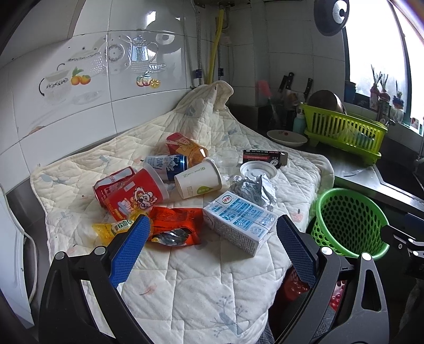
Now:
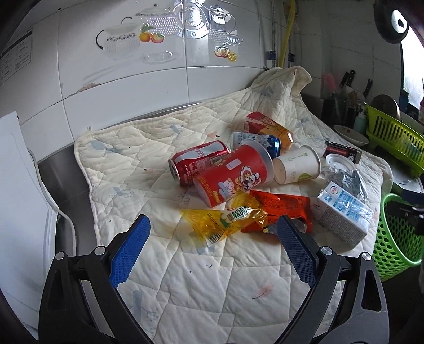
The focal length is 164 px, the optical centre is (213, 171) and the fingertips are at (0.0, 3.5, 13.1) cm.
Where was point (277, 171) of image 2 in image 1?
[178, 187]
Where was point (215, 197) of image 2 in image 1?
[116, 214]
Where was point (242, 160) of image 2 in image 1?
[136, 182]
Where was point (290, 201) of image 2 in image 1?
[182, 214]
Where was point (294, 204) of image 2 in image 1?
[184, 216]
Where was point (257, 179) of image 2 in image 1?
[152, 197]
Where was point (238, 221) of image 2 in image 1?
[122, 231]
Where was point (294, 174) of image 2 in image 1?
[190, 188]
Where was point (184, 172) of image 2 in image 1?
[101, 196]
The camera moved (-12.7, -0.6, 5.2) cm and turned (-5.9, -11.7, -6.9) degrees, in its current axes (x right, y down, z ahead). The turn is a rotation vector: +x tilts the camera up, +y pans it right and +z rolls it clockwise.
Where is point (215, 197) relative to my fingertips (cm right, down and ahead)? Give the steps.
Match in image 1: (116, 214)
Lens distortion: too large to triangulate
Depth ≈ 23.4 cm
Right of the camera = (x - centre x) * depth / focal length = (215 - 213) * 23.4 / 164 = 0.3 cm
Down from the camera = (y - centre y) * depth / focal length = (197 - 171) * 23.4 / 164 = 3.7 cm
Offset = (right, down, depth) - fingertips = (0.3, 3.7, 23.4) - (0.0, 3.5, 13.1) = (0.3, 0.2, 10.3) cm
Is that point where the fingertips would close? no
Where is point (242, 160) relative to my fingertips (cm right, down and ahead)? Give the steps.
Match in image 1: (136, 182)
Lens distortion: too large to triangulate
Depth ≈ 24.9 cm
Right of the camera = (x - centre x) * depth / focal length = (242 - 213) * 24.9 / 164 = 4.4 cm
Down from the camera = (y - centre y) * depth / focal length = (160 - 171) * 24.9 / 164 = -1.7 cm
Offset = (right, down, depth) - fingertips = (4.4, -1.7, 24.9) - (0.0, 3.5, 13.1) = (4.4, -5.2, 11.8) cm
Is that point where the fingertips would close? no
